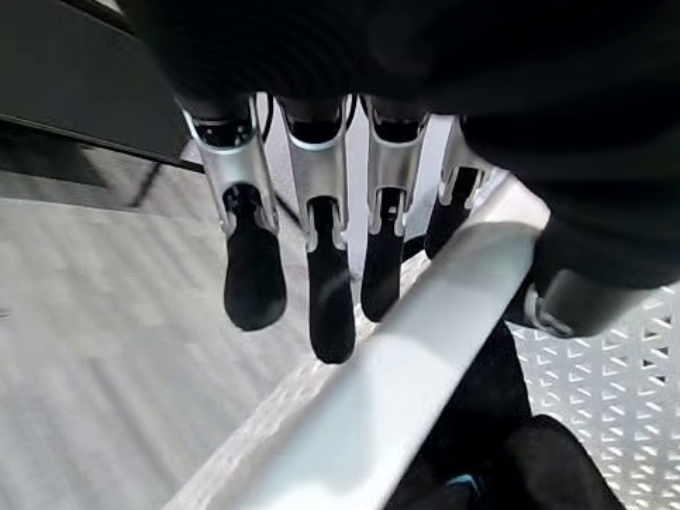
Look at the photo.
Q1. What is the Euclidean distance between the point at (x=618, y=471) and the point at (x=396, y=248) in centimeters? Round it.
A1. about 19 centimetres

Q2. How much deeper does the point at (x=20, y=317) sit in the image than the point at (x=618, y=471) in centimeters? Round it.
A2. about 78 centimetres

Q3. The point at (x=141, y=440) is how far from the camera in centimeters? Round it.
A3. about 93 centimetres

